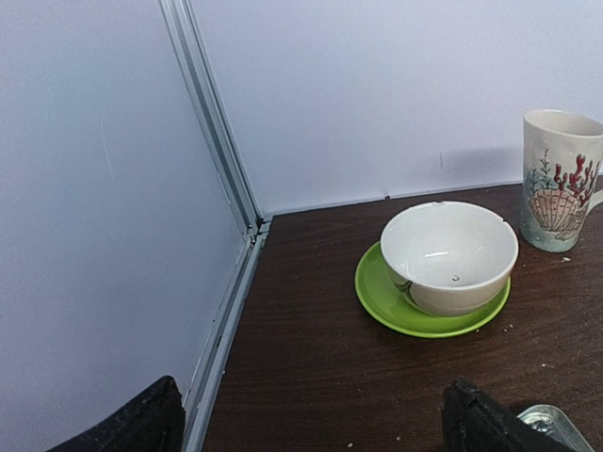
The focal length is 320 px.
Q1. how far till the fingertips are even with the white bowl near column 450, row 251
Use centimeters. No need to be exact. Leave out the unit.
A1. 20

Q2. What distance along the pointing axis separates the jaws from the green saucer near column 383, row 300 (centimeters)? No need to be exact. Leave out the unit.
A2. 17

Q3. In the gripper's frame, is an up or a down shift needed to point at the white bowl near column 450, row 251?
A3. down

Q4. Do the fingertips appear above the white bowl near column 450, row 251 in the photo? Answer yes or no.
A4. no

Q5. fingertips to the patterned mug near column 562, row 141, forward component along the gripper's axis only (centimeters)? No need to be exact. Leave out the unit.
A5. 17

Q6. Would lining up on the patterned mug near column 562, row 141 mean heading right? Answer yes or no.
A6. yes

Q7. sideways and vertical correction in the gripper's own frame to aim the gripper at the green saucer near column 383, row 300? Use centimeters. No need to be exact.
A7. right: 7 / down: 9

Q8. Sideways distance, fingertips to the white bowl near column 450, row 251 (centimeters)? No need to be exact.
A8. right: 14

